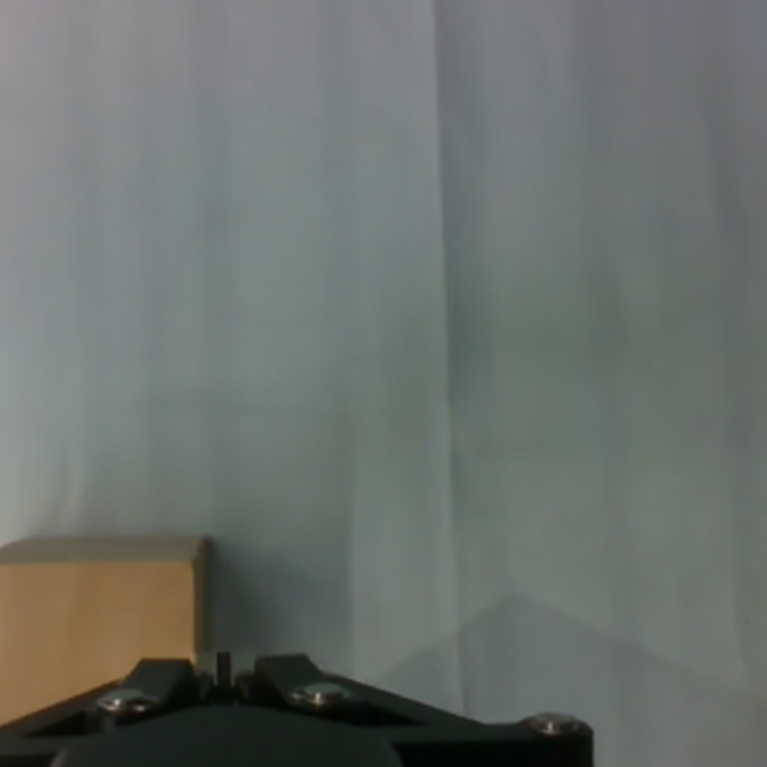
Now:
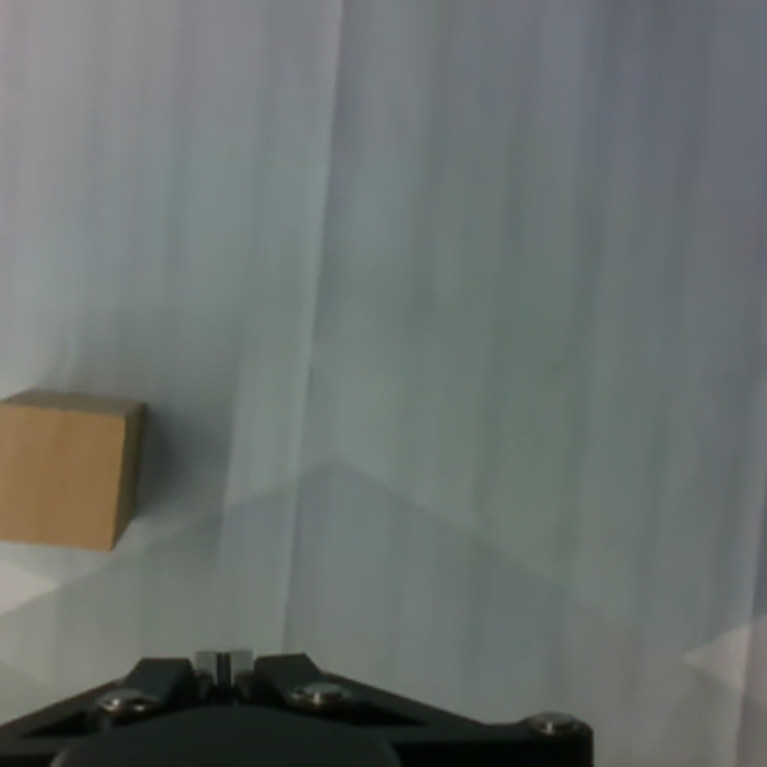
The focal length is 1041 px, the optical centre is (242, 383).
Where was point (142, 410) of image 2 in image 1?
[206, 551]
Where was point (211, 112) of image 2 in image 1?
[255, 82]
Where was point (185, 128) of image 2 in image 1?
[220, 110]
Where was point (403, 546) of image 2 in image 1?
[640, 721]
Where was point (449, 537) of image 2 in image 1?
[710, 696]
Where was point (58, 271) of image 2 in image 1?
[47, 347]
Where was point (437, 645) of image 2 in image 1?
out of view
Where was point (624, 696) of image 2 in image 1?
out of view
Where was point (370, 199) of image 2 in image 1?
[512, 185]
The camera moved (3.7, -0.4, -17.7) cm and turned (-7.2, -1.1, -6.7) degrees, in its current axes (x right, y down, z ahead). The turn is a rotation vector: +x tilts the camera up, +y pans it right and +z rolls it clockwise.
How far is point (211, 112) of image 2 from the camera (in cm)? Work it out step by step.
In image 1: (255, 82)
Lens distortion: small
With the camera's turn undone = (255, 82) rotated by (7.2, 1.1, 6.7) degrees = (321, -61)
Parallax in y = -61 - 112 = -173 px
Pixels from centre = -61 - 383 = -444 px
Depth = (focal length * move down - pixels from centre * move ahead) / parallax = (1041 * (-0.4) - (-444) * (-17.7)) / (-173) = (-416.4 - 7858.8) / (-173) = -8275.2 / (-173) = 47.8 cm
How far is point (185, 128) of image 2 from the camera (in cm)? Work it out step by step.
In image 1: (220, 110)
Lens distortion: small
With the camera's turn undone = (220, 110) rotated by (7.2, 1.1, 6.7) degrees = (281, -35)
Parallax in y = -35 - 128 = -163 px
Pixels from centre = -35 - 383 = -418 px
Depth = (focal length * move down - pixels from centre * move ahead) / parallax = (1041 * (-0.4) - (-418) * (-17.7)) / (-163) = (-416.4 - 7398.6) / (-163) = -7815 / (-163) = 47.9 cm
